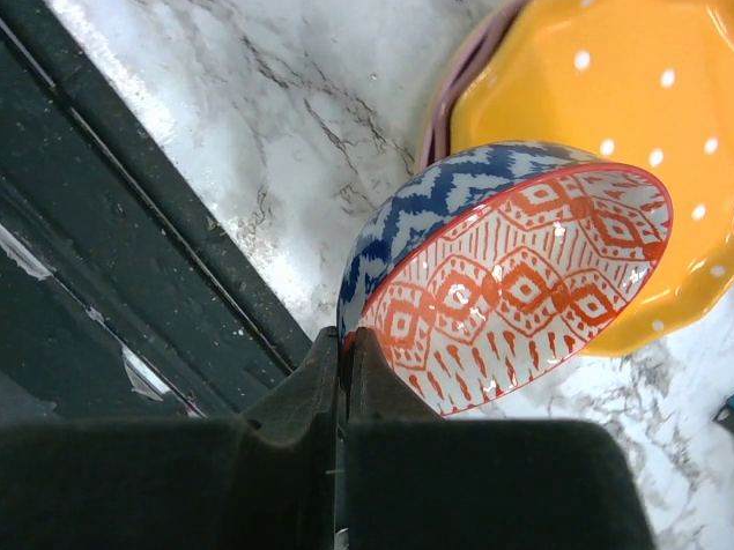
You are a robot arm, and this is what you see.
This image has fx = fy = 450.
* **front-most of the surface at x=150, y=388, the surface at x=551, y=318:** the surface at x=551, y=318
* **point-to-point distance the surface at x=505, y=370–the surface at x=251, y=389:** 17.5 cm
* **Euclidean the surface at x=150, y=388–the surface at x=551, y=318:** 23.5 cm
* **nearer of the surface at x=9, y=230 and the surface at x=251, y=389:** the surface at x=9, y=230
